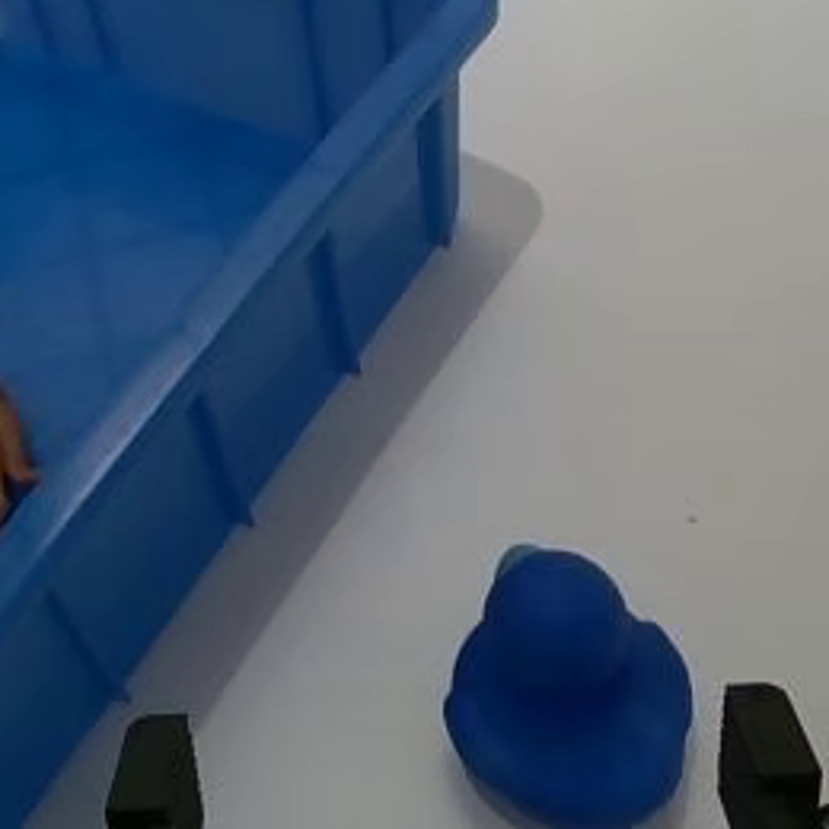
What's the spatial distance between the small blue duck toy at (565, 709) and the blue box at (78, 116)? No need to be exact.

Best guess: 228mm.

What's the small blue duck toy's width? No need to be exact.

roughly 45mm

